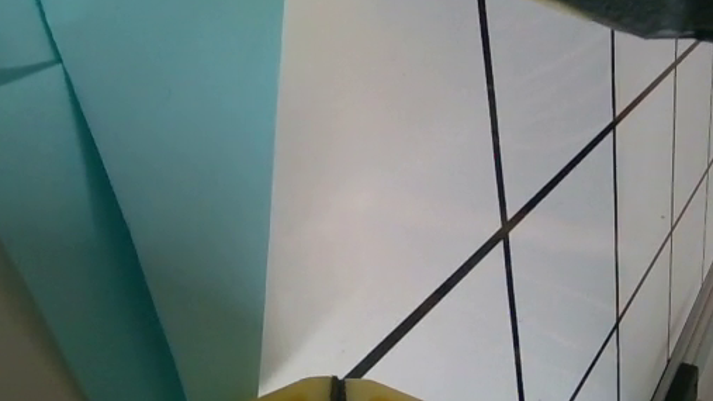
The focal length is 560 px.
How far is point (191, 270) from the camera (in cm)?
8.7
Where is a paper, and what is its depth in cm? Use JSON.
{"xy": [18, 142], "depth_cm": 6.7}
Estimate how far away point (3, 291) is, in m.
0.068
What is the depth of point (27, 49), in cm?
6.7
